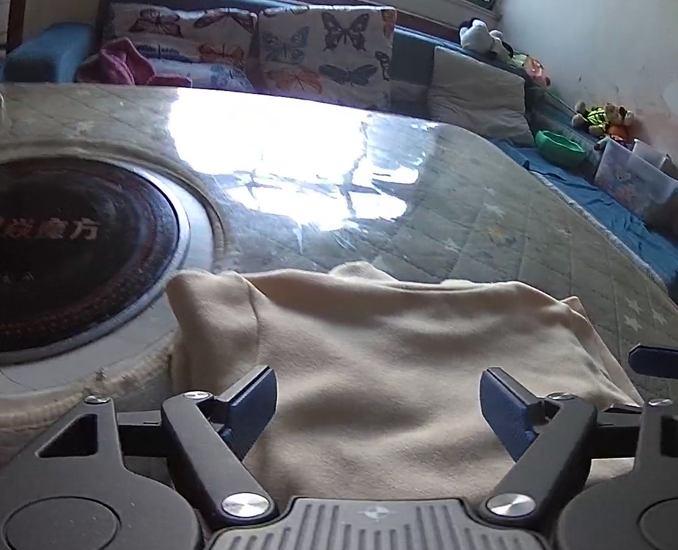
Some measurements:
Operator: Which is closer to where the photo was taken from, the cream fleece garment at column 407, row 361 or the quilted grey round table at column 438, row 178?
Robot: The cream fleece garment
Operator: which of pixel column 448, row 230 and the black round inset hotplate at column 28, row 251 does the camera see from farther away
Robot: Pixel column 448, row 230
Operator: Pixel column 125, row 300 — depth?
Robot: About 23.9 cm
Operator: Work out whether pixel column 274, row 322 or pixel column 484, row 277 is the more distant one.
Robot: Pixel column 484, row 277
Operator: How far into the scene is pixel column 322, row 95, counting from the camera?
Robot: About 176.1 cm
